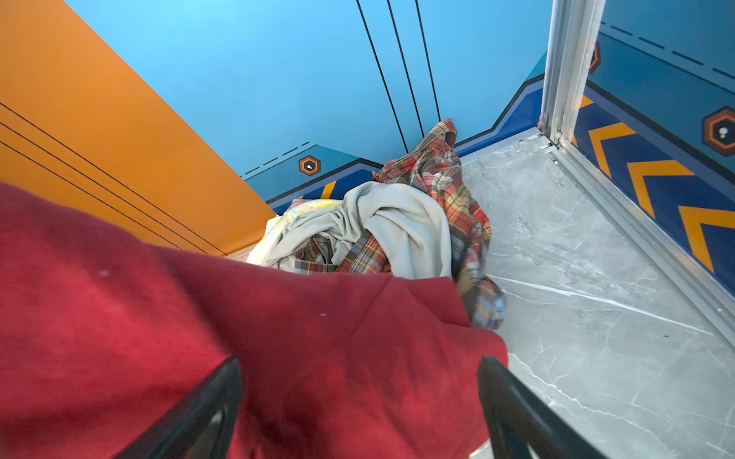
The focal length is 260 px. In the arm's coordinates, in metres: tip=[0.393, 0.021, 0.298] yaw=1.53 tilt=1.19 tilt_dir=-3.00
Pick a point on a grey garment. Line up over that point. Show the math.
Grey garment: at (389, 209)
Where the gripper would land: (457, 419)
Gap right in the picture ≈ -0.021 m
Gap up in the picture ≈ 0.207 m
Picture right, in the arm's axes = (cos(yaw), sin(yaw)) = (cos(1.53), sin(1.53)) = (0.041, 0.999)
Picture up, in the arm's axes = (-sin(yaw), cos(yaw)) = (-0.999, 0.041)
Move = gap right * picture right + gap up * picture up = -0.021 * (0.041, 0.999) + 0.207 * (-0.999, 0.041) = (-0.208, -0.012) m
Goal = tip + move = (0.393, 0.021) + (-0.208, -0.012) = (0.185, 0.009) m
Length of the move = sqrt((-0.208)^2 + (-0.012)^2) = 0.208 m
Already lined up (within 0.02 m)? 0.208 >= 0.02, so no
